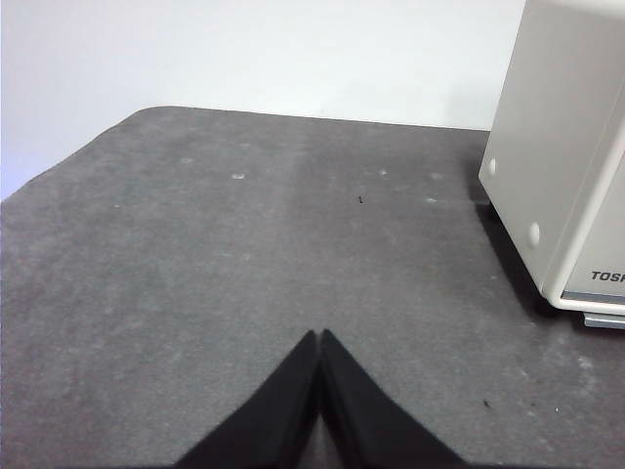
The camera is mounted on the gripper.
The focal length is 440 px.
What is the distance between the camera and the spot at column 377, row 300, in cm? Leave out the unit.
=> 34.0
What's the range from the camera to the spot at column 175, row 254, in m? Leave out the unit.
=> 0.375
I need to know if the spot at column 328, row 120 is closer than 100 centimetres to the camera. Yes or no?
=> Yes.
